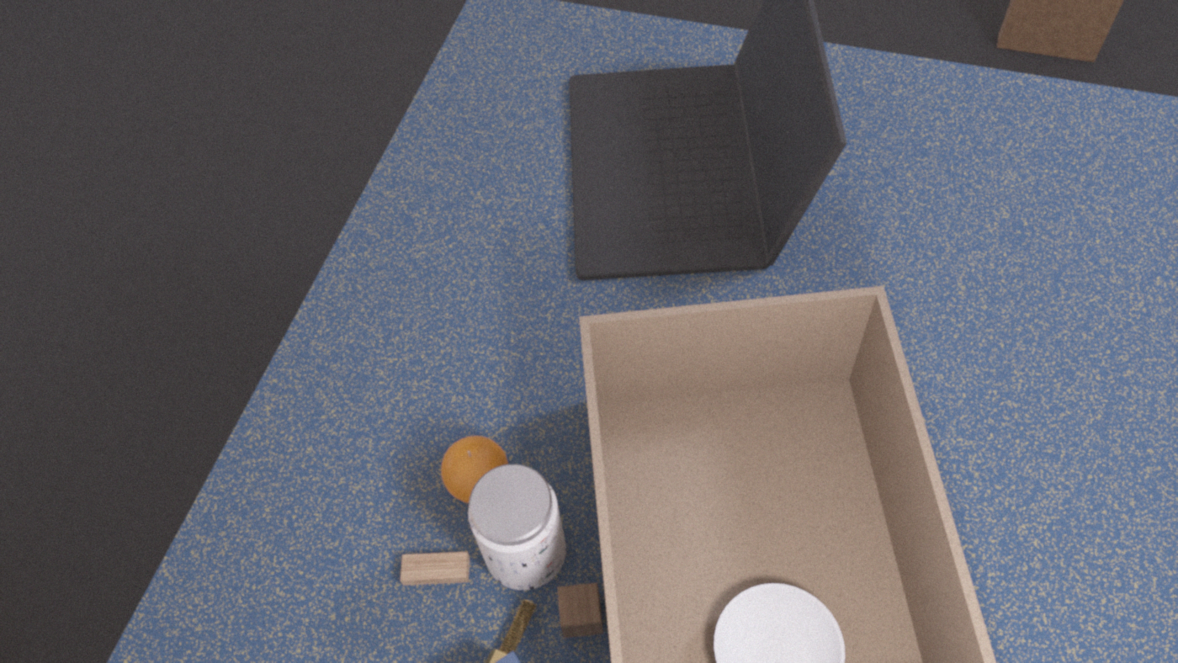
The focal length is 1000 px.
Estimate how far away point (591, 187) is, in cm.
127.9
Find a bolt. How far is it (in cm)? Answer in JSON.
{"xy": [514, 632], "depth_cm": 97.0}
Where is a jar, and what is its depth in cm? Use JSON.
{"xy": [517, 526], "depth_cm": 90.7}
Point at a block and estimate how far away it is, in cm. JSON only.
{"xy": [435, 568], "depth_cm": 101.2}
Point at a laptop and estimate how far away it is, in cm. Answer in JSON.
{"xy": [704, 154], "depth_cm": 129.8}
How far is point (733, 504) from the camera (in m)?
1.045
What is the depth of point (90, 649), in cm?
183.1
